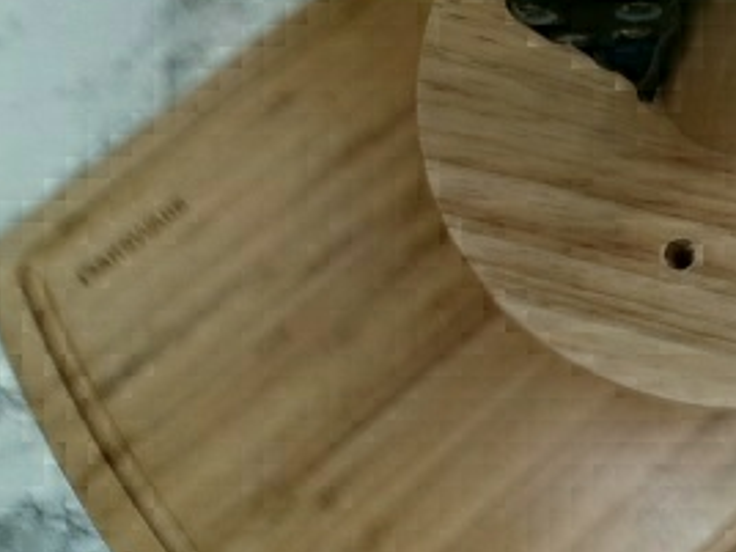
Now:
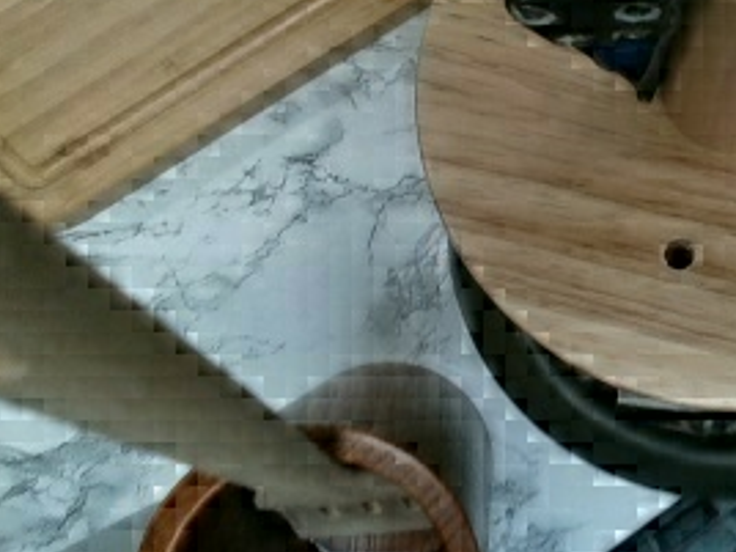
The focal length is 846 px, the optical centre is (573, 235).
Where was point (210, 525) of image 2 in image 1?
out of view
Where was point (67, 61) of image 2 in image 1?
out of view
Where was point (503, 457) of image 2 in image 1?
out of view
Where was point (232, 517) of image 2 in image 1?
out of view
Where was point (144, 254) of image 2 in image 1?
out of view
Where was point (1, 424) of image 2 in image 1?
out of view
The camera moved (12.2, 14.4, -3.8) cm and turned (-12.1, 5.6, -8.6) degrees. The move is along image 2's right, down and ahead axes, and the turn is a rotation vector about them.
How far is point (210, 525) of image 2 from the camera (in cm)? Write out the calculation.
Same point in image 1: out of view, so can't triangulate
Depth ≈ 24.9 cm
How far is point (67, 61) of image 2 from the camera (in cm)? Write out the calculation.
Same point in image 1: out of view, so can't triangulate
Depth ≈ 34.5 cm
